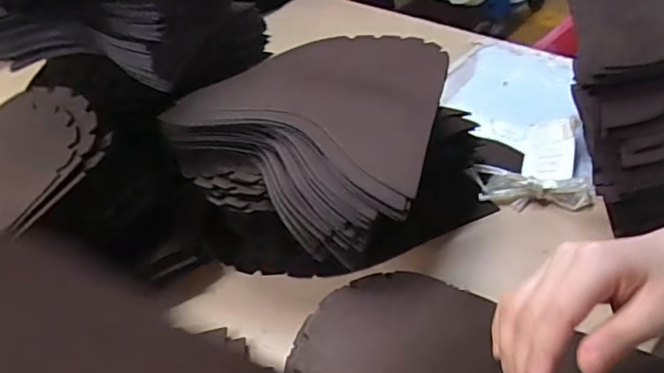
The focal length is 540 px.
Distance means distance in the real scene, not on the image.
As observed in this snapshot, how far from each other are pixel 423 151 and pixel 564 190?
19.7 cm

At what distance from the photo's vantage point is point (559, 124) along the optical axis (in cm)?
64.0

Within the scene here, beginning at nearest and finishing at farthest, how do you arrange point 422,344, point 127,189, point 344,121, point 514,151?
1. point 422,344
2. point 344,121
3. point 127,189
4. point 514,151

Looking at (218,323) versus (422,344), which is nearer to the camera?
(422,344)

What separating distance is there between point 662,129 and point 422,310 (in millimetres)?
269

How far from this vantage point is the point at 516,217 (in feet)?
1.875

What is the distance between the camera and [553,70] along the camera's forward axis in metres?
0.751

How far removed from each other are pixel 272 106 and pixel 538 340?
306 millimetres

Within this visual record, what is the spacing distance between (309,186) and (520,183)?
0.863 feet

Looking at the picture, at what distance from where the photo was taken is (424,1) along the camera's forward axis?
106.47 inches

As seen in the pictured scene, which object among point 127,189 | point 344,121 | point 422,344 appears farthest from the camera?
point 127,189

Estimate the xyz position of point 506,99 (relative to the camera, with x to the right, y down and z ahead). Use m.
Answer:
(0.232, -0.115, 0.715)

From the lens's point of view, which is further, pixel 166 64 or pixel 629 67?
pixel 166 64

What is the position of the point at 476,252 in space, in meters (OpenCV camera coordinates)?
(0.147, 0.068, 0.549)

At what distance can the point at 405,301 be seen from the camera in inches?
16.73

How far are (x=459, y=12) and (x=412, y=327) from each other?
2282 mm

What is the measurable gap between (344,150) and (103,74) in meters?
0.279

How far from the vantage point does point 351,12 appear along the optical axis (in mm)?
1028

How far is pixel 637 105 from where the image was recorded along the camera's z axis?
0.474m

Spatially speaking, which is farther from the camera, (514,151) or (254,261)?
(514,151)

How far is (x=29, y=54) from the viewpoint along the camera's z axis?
23.99 inches

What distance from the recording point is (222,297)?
1.774ft

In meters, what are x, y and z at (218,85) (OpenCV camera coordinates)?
(-0.115, -0.103, 0.545)
